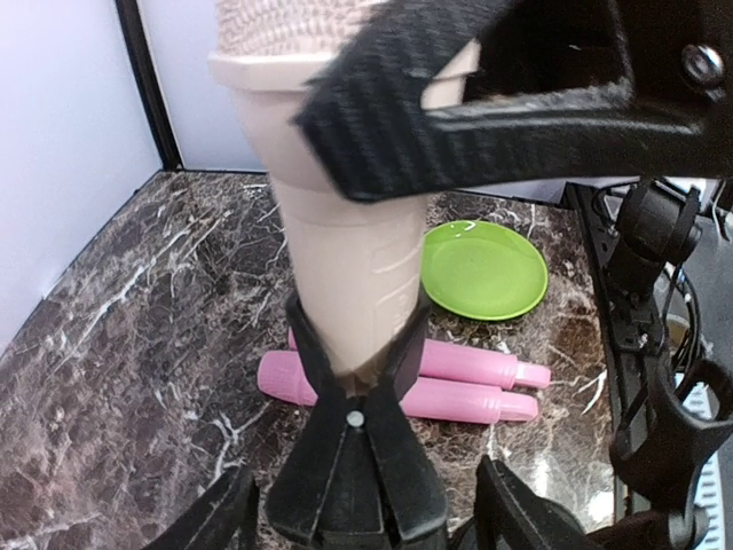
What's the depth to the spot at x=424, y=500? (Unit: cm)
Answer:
7.2 centimeters.
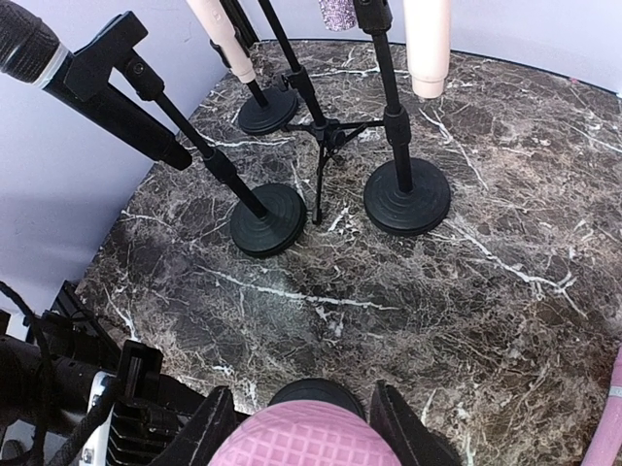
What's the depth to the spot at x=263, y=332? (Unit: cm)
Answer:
38.4 centimeters.
